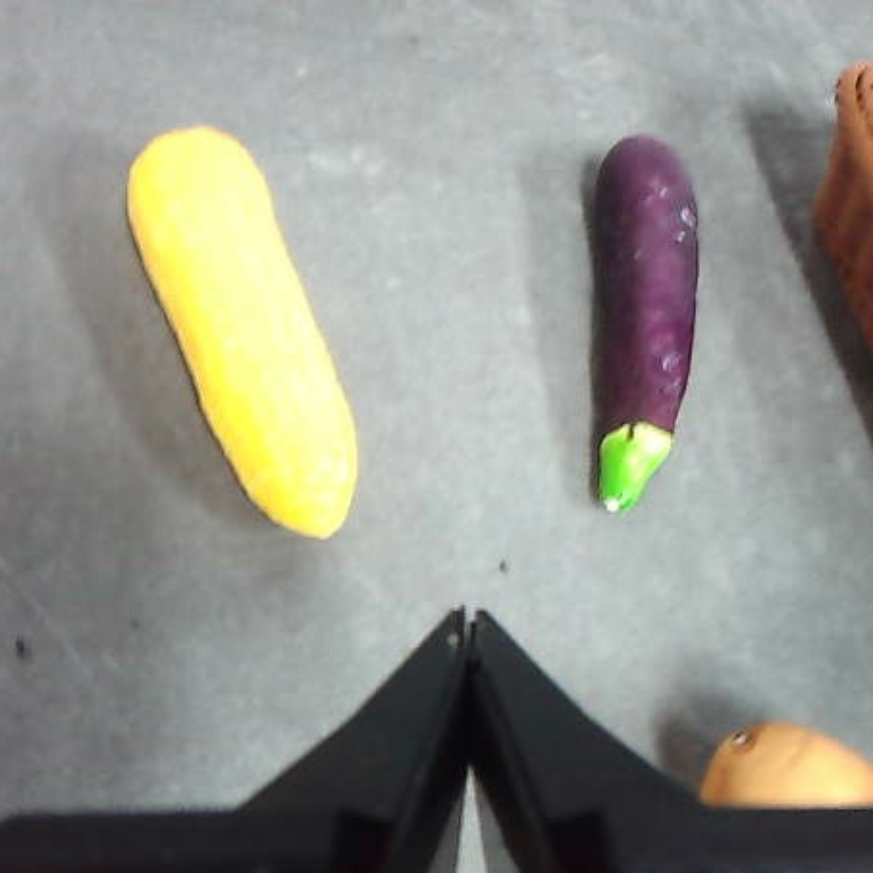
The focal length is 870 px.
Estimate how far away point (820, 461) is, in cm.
38.1
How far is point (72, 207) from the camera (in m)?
0.289
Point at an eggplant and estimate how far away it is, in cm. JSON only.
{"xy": [642, 313], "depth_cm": 33.3}
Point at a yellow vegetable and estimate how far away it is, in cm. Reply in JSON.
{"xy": [238, 324], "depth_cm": 25.6}
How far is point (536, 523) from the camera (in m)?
0.311
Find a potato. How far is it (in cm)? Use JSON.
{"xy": [794, 767], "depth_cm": 25.4}
